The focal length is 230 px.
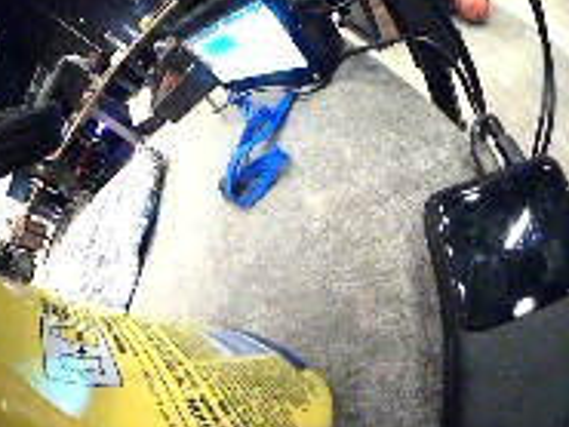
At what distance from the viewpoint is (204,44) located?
17.9 centimetres

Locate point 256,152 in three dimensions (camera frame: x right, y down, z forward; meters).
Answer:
(-0.020, -0.047, 0.173)

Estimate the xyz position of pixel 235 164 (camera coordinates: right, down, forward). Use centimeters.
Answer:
(-3.5, -3.6, 16.4)

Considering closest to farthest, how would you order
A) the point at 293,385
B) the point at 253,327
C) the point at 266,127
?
the point at 293,385
the point at 253,327
the point at 266,127

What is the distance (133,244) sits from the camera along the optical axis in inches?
8.01

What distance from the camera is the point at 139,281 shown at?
18.3 cm

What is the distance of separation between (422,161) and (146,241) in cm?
23.3

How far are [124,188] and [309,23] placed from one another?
0.870 feet

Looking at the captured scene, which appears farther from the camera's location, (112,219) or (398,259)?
(112,219)

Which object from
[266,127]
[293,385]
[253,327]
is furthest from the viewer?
[266,127]

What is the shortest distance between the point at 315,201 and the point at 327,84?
3.85 inches

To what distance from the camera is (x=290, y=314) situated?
11.2 cm

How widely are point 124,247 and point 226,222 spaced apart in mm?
136

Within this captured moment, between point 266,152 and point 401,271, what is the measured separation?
0.119 m

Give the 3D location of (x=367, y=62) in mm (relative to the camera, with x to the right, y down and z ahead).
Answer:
(67, -110, 152)

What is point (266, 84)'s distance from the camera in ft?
0.671

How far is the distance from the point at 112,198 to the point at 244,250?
0.219 m

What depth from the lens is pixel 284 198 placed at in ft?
0.469

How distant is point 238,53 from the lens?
7.23 inches

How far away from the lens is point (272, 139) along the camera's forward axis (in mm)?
170

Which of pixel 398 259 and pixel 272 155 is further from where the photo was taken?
pixel 272 155

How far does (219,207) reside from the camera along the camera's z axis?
168mm

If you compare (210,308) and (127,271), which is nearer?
(210,308)
